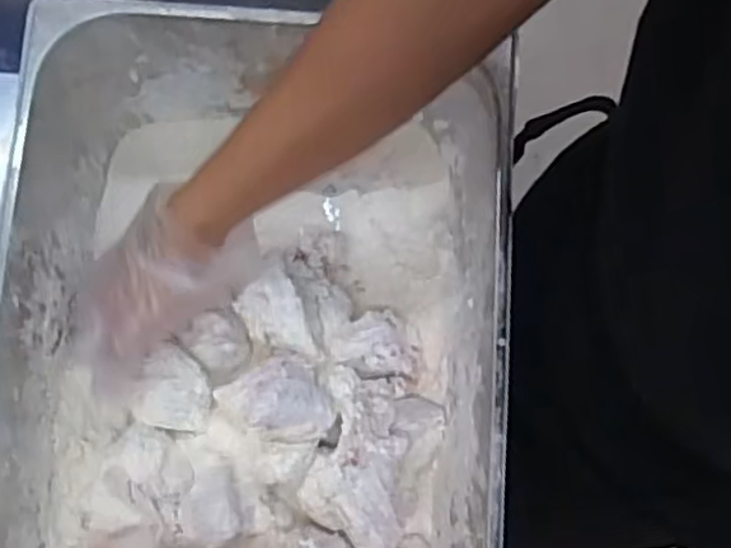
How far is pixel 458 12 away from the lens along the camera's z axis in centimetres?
42.1

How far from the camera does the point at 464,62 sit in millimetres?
451

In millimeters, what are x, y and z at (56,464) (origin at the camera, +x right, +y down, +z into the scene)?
(-228, 140, 541)

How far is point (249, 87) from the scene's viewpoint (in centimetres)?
59.8

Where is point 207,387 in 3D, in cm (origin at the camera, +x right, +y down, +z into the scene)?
(-11.6, 8.4, 55.4)

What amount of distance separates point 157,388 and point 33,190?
0.524 feet

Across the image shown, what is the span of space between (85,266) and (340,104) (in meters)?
0.244

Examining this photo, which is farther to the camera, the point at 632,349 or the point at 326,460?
the point at 326,460

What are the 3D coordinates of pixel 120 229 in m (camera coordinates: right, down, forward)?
(-0.210, -0.036, 0.650)

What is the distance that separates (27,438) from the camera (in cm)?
49.3

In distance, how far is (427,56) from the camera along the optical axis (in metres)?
0.440

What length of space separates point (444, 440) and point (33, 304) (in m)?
0.302

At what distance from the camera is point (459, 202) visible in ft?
1.941

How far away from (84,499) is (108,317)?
0.143m

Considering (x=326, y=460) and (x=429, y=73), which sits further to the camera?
(x=326, y=460)

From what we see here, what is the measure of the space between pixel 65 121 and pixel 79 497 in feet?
0.941

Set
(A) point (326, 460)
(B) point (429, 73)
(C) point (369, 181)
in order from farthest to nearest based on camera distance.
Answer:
(C) point (369, 181), (A) point (326, 460), (B) point (429, 73)

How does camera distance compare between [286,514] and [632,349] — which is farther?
[286,514]

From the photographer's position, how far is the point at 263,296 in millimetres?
556

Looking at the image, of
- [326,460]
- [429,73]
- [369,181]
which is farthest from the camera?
[369,181]

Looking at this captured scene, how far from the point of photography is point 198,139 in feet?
2.133

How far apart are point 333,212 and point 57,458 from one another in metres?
0.292

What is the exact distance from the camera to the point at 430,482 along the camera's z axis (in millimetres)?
570
